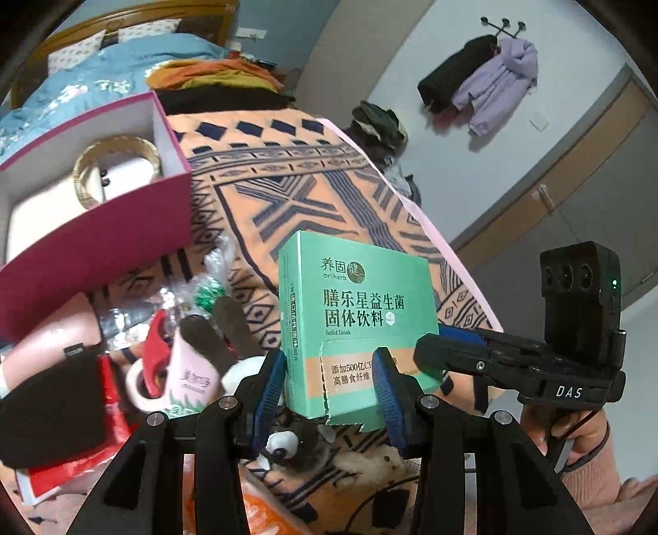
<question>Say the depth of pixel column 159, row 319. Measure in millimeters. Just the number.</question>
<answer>201</answer>
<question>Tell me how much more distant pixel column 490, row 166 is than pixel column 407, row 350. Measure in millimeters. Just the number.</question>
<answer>933</answer>
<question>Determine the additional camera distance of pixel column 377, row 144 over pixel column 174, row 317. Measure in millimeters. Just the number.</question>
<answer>1173</answer>
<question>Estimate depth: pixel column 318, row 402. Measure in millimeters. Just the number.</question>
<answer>103</answer>
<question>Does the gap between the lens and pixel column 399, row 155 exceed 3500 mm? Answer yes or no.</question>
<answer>No</answer>
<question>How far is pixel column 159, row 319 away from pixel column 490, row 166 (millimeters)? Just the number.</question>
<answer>1531</answer>
